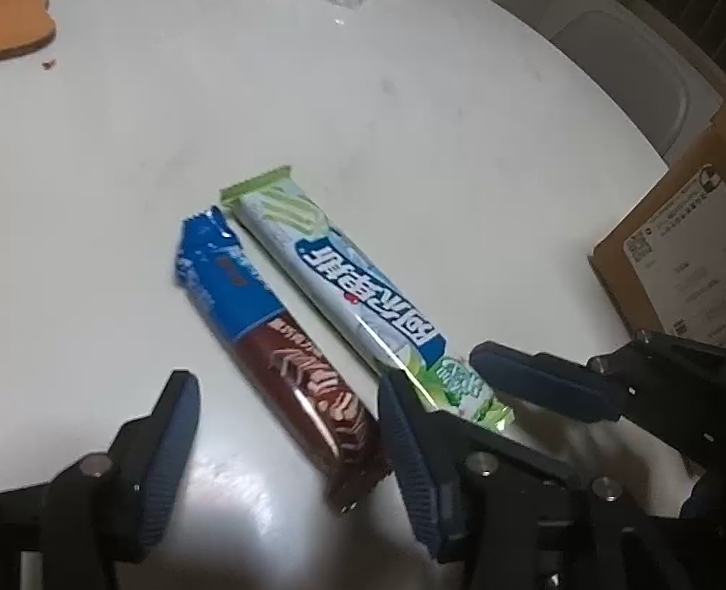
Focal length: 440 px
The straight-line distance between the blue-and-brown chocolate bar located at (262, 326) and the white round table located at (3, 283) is 9.9 cm.
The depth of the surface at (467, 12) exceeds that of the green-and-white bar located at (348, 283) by 30.1 cm.
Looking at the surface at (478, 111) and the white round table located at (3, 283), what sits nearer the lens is the white round table located at (3, 283).
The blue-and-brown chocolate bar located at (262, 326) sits 13.6 cm from the camera.
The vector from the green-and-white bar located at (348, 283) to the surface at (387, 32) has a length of 28.2 cm.
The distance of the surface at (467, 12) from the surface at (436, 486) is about 54.9 cm.
